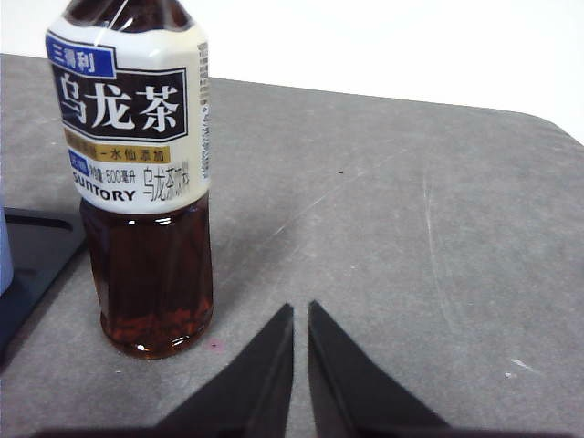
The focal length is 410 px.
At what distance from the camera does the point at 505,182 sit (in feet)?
1.569

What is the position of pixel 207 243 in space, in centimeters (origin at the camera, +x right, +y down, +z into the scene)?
(-4.9, 1.4, 22.1)

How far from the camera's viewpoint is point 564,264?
0.359m

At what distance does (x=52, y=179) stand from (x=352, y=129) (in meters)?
0.363

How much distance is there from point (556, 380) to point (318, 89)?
545mm

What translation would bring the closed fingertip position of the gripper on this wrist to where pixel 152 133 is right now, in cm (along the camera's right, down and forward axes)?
(-5.8, -6.3, 3.8)

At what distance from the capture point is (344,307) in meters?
0.284

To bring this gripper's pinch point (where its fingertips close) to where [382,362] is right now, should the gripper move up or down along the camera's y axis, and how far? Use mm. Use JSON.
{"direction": "down", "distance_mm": 59}

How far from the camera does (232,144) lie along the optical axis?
0.476 metres

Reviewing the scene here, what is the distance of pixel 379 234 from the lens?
0.364 m

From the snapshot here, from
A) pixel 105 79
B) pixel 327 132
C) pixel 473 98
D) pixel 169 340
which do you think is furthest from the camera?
pixel 473 98

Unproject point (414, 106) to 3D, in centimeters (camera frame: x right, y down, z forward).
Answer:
(19.1, -18.5, 68.3)

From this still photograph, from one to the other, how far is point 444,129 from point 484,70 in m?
0.137

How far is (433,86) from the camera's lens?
67.2 centimetres

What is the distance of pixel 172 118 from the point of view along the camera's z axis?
0.162 metres

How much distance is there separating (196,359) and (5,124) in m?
0.372

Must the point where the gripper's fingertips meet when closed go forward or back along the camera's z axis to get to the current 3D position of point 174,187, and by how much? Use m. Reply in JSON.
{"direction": "forward", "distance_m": 0.056}

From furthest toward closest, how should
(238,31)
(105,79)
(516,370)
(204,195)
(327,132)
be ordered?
1. (238,31)
2. (327,132)
3. (516,370)
4. (204,195)
5. (105,79)

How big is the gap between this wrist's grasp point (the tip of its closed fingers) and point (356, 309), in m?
0.170

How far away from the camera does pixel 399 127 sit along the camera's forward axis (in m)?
0.590

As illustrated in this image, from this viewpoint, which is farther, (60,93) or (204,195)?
(204,195)

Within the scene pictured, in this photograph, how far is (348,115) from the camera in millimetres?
609

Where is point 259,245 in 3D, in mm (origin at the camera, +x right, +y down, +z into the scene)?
(-32, 23, 330)

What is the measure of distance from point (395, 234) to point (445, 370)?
0.138 meters

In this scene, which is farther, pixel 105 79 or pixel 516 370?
pixel 516 370

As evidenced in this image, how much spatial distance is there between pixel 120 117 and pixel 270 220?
214 millimetres

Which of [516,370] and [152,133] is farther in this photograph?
[516,370]
